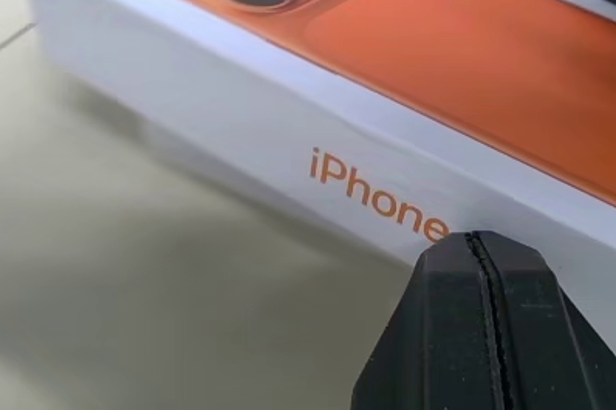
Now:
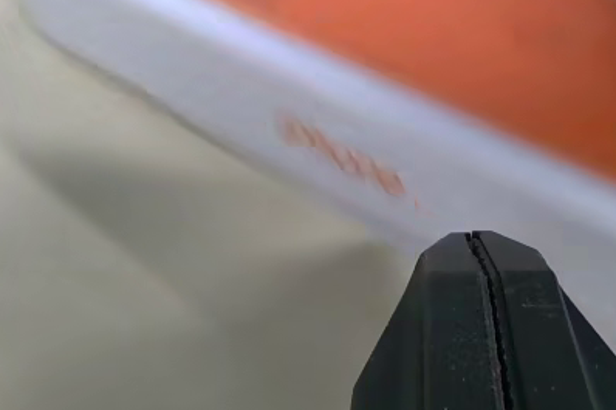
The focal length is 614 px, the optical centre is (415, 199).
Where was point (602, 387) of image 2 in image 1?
on the gripper
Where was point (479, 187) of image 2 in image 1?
hidden
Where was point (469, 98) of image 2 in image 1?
hidden
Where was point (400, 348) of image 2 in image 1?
on the gripper
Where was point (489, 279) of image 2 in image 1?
on the gripper
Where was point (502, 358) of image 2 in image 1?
on the gripper
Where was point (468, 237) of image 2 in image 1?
on the gripper
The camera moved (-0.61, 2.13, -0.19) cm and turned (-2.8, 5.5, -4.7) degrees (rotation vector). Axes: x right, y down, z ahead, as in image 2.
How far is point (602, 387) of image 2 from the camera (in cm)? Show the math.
Match in image 1: it moves with the camera, so can't triangulate
Depth ≈ 6.3 cm
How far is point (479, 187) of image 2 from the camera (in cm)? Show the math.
Match in image 1: hidden, so can't triangulate
Depth ≈ 10.8 cm
